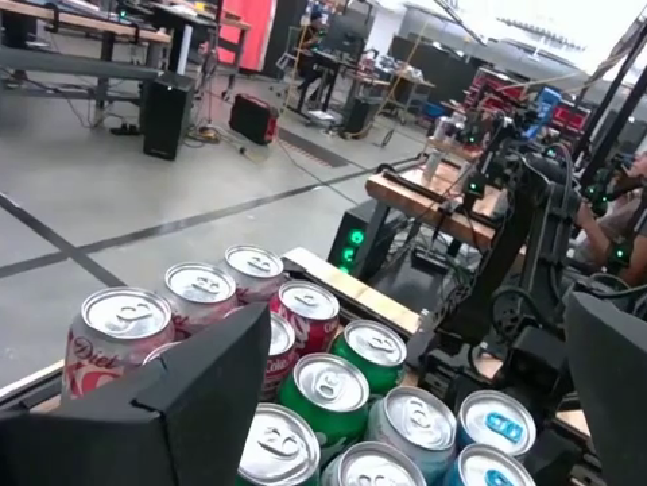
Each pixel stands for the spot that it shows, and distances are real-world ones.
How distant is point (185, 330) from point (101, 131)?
380.5cm

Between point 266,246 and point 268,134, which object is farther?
point 268,134

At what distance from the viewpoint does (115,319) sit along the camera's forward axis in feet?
0.961

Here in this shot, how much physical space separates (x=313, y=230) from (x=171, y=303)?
2964mm

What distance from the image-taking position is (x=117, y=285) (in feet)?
6.837

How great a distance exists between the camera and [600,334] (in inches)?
3.23

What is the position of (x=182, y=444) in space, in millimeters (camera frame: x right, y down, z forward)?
(-21, 30, 66)

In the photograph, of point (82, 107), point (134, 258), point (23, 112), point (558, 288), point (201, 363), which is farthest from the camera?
point (82, 107)

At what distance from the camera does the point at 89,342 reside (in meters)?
0.280

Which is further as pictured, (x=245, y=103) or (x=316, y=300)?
(x=245, y=103)

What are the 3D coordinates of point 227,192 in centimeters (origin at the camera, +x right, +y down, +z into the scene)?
(-72.7, -38.5, 339.5)

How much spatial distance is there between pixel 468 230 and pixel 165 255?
1.599 meters

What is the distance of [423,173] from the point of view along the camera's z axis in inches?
83.56

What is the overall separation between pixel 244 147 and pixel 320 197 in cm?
107.6

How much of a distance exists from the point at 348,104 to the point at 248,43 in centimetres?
151.6

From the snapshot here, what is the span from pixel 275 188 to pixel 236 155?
635 mm

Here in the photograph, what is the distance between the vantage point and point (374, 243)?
2.125m

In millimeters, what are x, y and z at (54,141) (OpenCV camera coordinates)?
(-1871, -711, 3180)

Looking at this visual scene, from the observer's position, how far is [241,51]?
5.558 m

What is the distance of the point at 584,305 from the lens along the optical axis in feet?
0.296

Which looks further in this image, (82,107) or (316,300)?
(82,107)

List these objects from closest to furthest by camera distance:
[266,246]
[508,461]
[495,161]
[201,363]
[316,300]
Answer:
1. [201,363]
2. [508,461]
3. [316,300]
4. [495,161]
5. [266,246]

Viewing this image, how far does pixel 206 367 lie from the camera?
74mm
